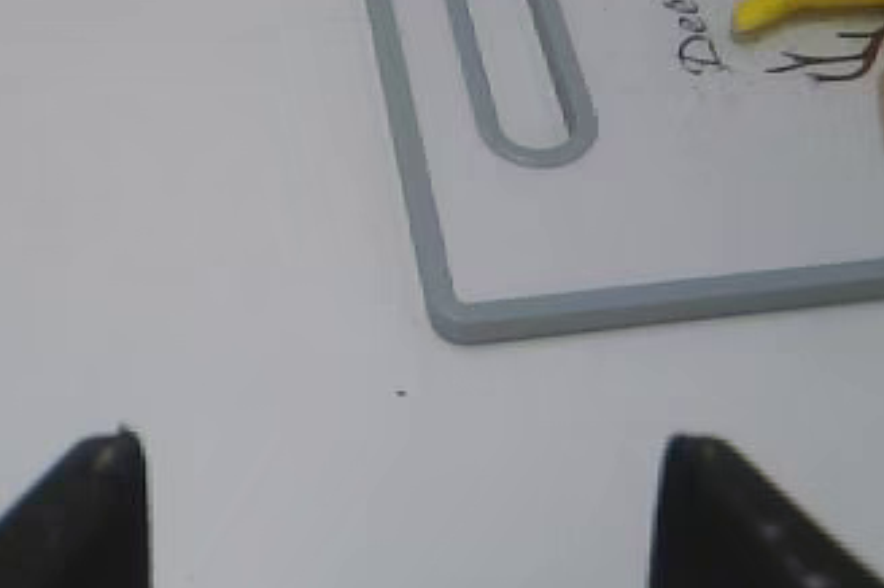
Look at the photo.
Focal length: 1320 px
[INFO] lateral correction for the cutting board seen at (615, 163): right by 3.0 inches
[INFO] remaining stroke from the fingertips to the cutting board: 12.1 inches
